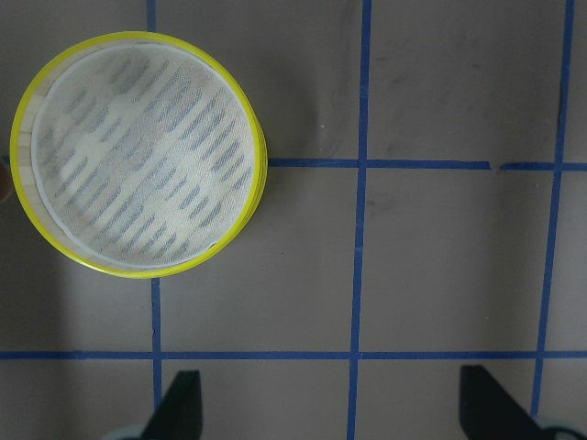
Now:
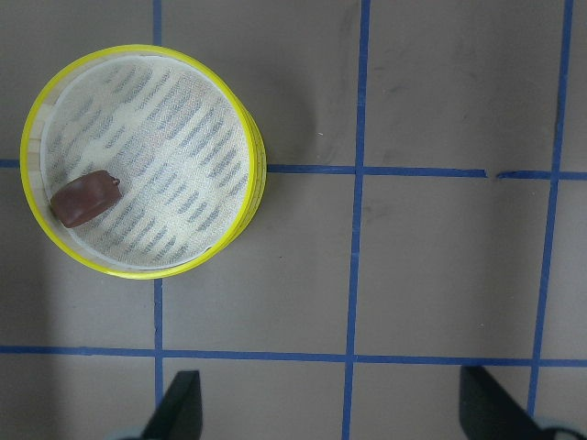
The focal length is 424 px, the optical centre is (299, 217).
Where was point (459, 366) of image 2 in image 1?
[461, 363]
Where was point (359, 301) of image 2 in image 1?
[363, 297]
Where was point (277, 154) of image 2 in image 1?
[278, 147]
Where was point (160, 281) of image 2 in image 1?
[157, 281]
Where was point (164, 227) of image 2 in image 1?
[164, 224]
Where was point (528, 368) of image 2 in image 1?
[533, 361]
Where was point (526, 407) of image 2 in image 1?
[529, 402]
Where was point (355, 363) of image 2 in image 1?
[360, 360]
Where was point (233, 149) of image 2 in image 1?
[236, 142]
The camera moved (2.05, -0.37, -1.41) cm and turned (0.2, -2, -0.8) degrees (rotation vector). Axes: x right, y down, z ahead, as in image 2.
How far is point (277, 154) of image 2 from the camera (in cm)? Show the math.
In image 1: (278, 147)
Lens distortion: small
Without the rotation = (278, 147) rotated by (-0.2, 2, 0.8) degrees = (294, 148)
Disparity in x = 294 − 277 = 17 px
Pixels from centre = 294 − 299 = -5 px
Depth = (focal length × move right − pixels from centre × move ahead) / disparity = (424 × 2.05 − (-5) × (-1.41)) / 17 = (869.2 − 7.05) / 17 = 862.15 / 17 = 50.7 cm
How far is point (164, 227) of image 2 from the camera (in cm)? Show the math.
In image 1: (164, 224)
Lens distortion: small
Without the rotation = (164, 224) rotated by (-0.2, 2, 0.8) degrees = (180, 224)
Disparity in x = 180 − 164 = 16 px
Pixels from centre = 180 − 299 = -119 px
Depth = (focal length × move right − pixels from centre × move ahead) / disparity = (424 × 2.05 − (-119) × (-1.41)) / 16 = (869.2 − 167.79) / 16 = 701.41 / 16 = 43.8 cm
